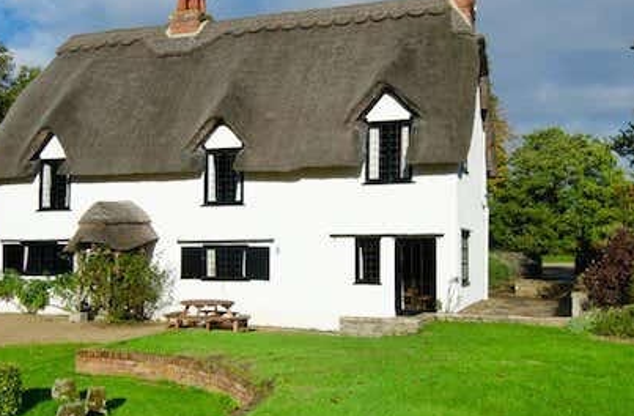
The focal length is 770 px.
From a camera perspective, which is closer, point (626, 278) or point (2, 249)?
point (626, 278)

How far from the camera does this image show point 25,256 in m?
26.5

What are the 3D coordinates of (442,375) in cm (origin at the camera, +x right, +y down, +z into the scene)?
(186, 249, 1176)

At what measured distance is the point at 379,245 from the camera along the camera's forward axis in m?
22.4

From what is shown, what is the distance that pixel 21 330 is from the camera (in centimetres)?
2200

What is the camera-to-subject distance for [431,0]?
25.8 m

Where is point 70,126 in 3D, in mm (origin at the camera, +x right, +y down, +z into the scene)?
(-8570, -2812, 26215)

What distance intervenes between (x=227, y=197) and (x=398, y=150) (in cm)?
555

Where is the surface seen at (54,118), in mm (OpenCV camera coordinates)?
(-9163, -3100, 26302)

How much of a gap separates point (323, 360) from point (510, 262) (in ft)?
79.2

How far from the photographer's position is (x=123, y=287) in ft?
76.2

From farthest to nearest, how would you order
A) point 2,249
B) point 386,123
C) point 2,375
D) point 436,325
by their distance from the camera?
point 2,249 → point 386,123 → point 436,325 → point 2,375

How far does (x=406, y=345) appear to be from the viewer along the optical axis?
1546 cm

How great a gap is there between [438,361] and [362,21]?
15875mm

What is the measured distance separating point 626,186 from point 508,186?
44.0ft

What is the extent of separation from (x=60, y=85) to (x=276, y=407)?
2182 centimetres

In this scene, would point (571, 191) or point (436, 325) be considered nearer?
point (436, 325)

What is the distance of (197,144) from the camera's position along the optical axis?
23999 millimetres

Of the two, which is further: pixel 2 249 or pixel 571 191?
pixel 571 191

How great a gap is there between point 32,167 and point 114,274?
226 inches

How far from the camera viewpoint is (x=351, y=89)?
78.5 feet

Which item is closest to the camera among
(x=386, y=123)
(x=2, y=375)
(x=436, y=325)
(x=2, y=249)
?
(x=2, y=375)

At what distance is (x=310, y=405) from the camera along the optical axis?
10.2m
